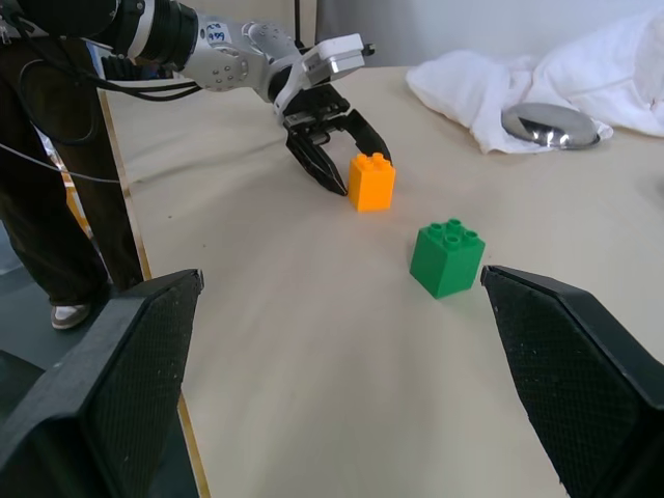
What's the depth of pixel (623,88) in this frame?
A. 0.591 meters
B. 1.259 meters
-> A.
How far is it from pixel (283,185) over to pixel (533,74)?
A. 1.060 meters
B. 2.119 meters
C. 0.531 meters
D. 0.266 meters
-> C.
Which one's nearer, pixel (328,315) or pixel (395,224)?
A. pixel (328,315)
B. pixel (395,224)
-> A.
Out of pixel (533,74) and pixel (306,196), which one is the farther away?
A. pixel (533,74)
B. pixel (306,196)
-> A.
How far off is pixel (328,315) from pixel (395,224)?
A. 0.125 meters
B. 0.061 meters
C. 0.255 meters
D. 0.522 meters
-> A.
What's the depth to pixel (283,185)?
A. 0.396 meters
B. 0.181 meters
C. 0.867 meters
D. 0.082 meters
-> A.
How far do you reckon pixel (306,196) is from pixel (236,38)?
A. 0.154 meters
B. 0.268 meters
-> A.
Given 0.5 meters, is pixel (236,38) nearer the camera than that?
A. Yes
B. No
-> A.
